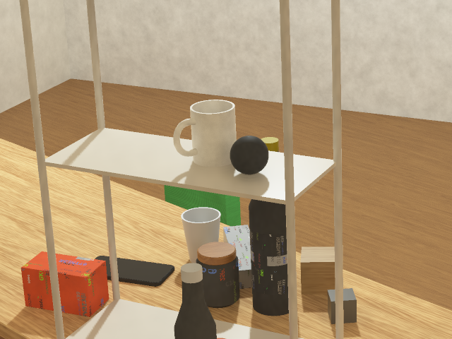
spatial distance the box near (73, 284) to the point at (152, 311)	14 centimetres
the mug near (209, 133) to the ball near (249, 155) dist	8 centimetres
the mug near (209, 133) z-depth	174 centimetres
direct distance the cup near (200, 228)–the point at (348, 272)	28 centimetres
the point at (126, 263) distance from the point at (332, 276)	40 centimetres
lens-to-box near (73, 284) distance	201 centimetres
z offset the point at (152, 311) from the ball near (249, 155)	33 centimetres
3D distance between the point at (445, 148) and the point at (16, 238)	302 centimetres
